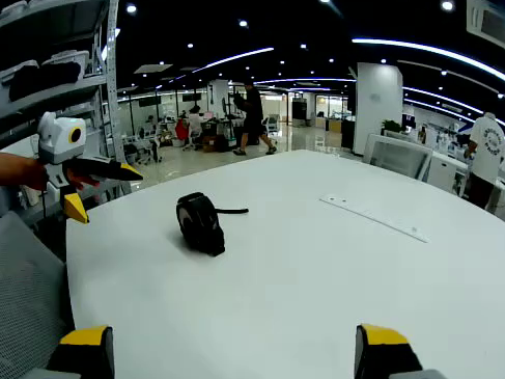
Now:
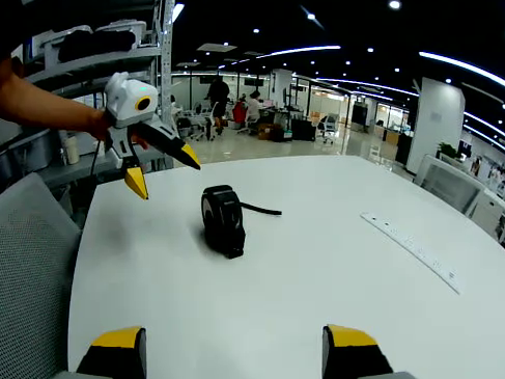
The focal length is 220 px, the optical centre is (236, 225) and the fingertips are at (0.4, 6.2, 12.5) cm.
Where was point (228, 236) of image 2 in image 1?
[210, 236]
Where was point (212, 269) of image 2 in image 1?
[200, 268]
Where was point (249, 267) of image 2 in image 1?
[232, 263]
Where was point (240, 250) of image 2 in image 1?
[222, 247]
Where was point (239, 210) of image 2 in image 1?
[214, 211]
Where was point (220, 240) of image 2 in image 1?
[203, 241]
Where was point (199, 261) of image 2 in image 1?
[186, 263]
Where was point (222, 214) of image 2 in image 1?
[200, 217]
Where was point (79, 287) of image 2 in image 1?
[79, 314]
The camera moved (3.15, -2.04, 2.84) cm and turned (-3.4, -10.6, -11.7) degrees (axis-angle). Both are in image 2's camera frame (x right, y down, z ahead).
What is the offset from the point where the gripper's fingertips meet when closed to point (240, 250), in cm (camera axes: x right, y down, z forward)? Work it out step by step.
In image 1: (222, 247)
Lens distortion: small
Corrected for the turn = (222, 247) rotated by (3.4, 10.6, 11.7) degrees = (260, 235)
Parallax in x = 260 − 240 = 20 px
Pixels from centre = 260 − 236 = 24 px
Depth = (focal length × move right − pixels from centre × move ahead) / parallax = (220 × 3.15 − 24 × 2.84) / 20 = (693 − 68.16) / 20 = 624.84 / 20 = 31.2 cm
Right of the camera = (x − centre x) × depth / focal length = (240 − 236) × 31.2 / 220 = 0.6 cm
Down from the camera = (y − centre y) × depth / focal length = (250 − 225) × 31.2 / 220 = 3.5 cm
From the fingertips = (right, down, depth) − fingertips = (0.6, 3.5, 31.2) − (0.4, 6.2, 12.5) = (0.2, -2.7, 18.7) cm
If I closed now, would that point be between the fingertips? no
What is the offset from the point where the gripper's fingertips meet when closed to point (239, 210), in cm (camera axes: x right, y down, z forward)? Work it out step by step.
In image 1: (214, 211)
Lens distortion: small
Corrected for the turn = (214, 211) rotated by (3.4, 10.6, 11.7) degrees = (259, 198)
Parallax in x = 259 − 239 = 20 px
Pixels from centre = 259 − 236 = 23 px
Depth = (focal length × move right − pixels from centre × move ahead) / parallax = (220 × 3.15 − 23 × 2.84) / 20 = (693 − 65.32) / 20 = 627.68 / 20 = 31.4 cm
Right of the camera = (x − centre x) × depth / focal length = (239 − 236) × 31.4 / 220 = 0.4 cm
Down from the camera = (y − centre y) × depth / focal length = (210 − 225) × 31.4 / 220 = -2.1 cm
From the fingertips = (right, down, depth) − fingertips = (0.4, -2.1, 31.4) − (0.4, 6.2, 12.5) = (0.0, -8.3, 18.9) cm
If I closed now, would that point be between the fingertips? no
